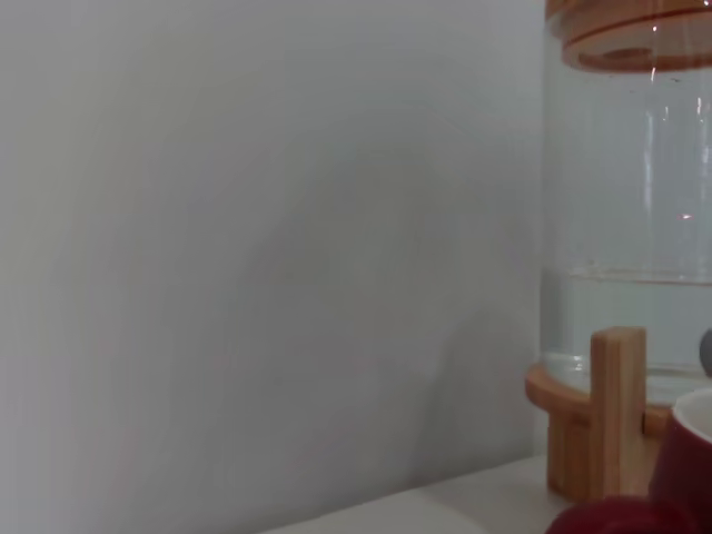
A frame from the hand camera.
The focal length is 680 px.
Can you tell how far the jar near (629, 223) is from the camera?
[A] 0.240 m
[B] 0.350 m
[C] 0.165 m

B

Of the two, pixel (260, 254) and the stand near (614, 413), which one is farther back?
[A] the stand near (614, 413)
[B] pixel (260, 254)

B

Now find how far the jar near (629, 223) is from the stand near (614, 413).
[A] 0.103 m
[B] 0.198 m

A

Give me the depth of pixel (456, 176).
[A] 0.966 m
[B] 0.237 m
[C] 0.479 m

C

